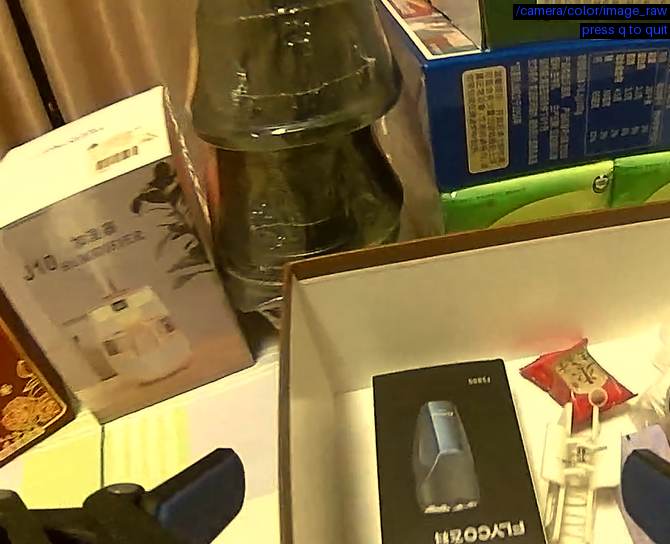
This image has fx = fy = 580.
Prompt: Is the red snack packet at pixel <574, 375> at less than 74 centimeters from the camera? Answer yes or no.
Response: Yes.

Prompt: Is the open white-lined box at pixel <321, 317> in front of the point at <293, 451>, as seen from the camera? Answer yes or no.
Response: No.

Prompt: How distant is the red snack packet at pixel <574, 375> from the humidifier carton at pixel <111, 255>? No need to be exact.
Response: 29 centimeters.

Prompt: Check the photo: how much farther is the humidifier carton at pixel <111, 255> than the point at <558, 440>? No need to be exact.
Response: 6 centimeters.

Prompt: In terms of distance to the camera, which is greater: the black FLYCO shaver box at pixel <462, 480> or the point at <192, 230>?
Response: The point at <192, 230>.

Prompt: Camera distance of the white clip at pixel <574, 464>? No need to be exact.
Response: 27 centimeters.

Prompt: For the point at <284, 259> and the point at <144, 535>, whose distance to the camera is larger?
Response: The point at <284, 259>.

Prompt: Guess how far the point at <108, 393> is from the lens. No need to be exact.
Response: 40 centimeters.

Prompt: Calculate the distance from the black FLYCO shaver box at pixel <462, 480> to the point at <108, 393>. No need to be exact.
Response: 26 centimeters.

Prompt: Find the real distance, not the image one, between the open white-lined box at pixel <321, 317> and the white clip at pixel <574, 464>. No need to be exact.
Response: 17 centimeters.

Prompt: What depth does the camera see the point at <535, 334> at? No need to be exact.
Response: 36 centimeters.

